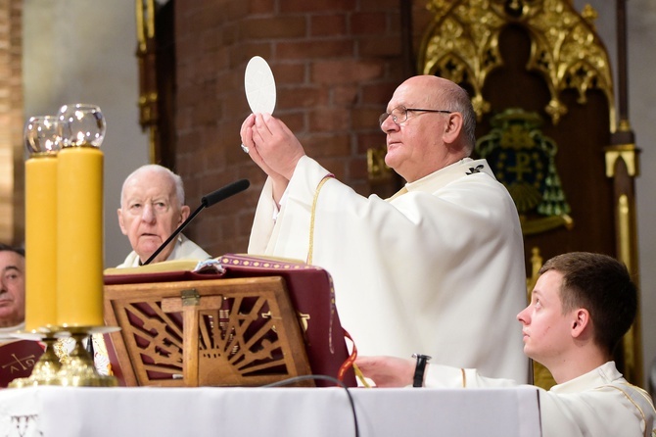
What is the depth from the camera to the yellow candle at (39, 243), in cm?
390.8
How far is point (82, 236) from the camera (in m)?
3.834
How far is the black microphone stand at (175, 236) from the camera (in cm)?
600.8
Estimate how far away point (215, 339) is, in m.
4.402
